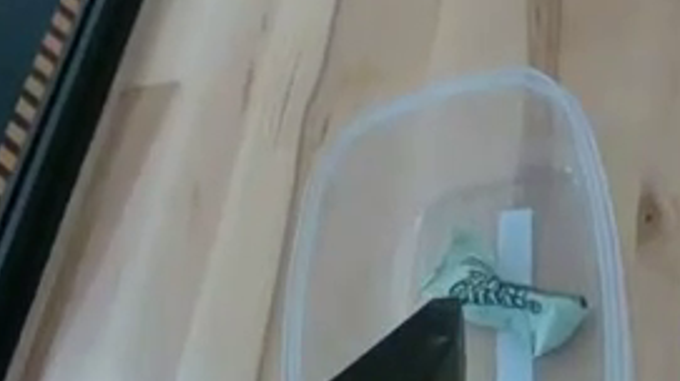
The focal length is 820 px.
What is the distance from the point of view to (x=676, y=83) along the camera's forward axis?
0.847 feet

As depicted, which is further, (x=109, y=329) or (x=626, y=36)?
(x=109, y=329)

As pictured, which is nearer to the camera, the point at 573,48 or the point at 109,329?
the point at 573,48

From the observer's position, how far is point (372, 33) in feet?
1.144

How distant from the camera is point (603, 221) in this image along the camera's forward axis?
25.1 cm

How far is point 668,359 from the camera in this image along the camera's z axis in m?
0.222

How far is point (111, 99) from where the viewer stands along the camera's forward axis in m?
0.427

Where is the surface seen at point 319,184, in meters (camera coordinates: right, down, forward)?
(-0.006, -0.002, 0.328)

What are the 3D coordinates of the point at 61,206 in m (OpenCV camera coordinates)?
(-0.124, 0.008, 0.406)

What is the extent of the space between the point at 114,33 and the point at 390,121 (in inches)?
7.18

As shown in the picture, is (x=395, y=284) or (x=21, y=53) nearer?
(x=395, y=284)

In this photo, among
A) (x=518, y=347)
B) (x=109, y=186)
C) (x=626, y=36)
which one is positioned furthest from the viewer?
(x=109, y=186)

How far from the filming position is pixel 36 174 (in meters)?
0.403

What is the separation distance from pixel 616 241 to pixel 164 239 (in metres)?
0.197

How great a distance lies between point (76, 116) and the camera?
0.419 m

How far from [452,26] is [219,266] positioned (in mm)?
134

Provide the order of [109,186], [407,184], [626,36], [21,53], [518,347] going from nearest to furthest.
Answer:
[518,347], [626,36], [407,184], [109,186], [21,53]

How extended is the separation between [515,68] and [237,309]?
0.140m

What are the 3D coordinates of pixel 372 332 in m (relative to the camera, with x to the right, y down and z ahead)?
(0.012, 0.049, 0.283)

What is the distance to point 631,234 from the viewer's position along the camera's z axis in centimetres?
24.5

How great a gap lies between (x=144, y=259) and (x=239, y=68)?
94 millimetres

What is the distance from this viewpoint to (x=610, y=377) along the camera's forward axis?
229mm

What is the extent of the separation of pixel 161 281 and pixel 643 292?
0.657 ft
